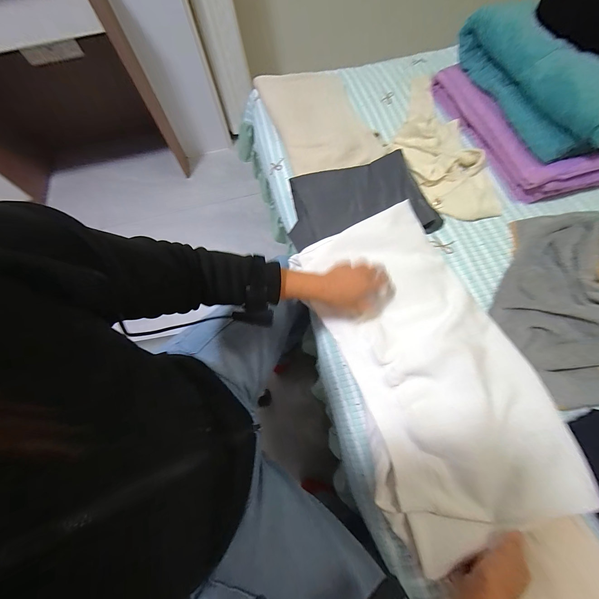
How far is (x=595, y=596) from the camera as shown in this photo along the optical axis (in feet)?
1.134

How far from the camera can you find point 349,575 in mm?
392

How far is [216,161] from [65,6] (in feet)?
2.559

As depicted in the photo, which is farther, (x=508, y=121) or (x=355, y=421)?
(x=508, y=121)

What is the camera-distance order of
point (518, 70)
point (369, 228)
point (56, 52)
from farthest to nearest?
point (56, 52) > point (518, 70) > point (369, 228)

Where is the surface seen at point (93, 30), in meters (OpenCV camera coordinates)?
(-0.694, -0.905, 0.851)

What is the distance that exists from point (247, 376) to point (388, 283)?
34.6cm

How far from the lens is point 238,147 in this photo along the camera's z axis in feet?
4.951

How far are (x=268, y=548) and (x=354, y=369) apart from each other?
0.322 metres

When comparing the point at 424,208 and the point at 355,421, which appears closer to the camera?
the point at 355,421

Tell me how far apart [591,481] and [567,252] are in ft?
1.461

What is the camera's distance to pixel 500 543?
0.359 meters

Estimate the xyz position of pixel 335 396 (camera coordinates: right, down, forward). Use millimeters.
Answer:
(75, 203, 530)

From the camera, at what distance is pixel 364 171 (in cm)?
70.2

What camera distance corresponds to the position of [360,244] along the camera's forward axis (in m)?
0.579

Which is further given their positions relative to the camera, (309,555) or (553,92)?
(553,92)

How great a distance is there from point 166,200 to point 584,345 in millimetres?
1720

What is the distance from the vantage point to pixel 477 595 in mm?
313

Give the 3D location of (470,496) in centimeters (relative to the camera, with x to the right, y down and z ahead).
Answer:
(27.2, 31.4, 40.3)

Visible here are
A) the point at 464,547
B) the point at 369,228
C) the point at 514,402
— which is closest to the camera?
the point at 464,547

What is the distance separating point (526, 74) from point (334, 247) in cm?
66.0

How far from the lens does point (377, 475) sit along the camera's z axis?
42.6 cm

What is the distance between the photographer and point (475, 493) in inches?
15.81
